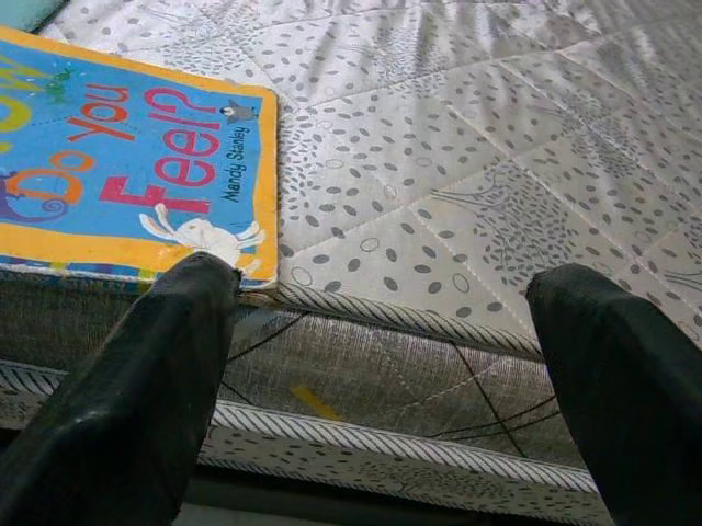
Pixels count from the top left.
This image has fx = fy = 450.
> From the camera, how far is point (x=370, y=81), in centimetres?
around 32.7 centimetres
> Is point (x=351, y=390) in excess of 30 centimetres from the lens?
no
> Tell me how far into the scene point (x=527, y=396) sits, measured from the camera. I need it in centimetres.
around 21.4 centimetres
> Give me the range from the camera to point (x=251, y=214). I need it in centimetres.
around 21.5 centimetres
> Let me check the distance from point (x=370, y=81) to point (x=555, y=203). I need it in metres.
around 0.155 metres
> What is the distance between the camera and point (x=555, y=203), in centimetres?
around 28.6 centimetres
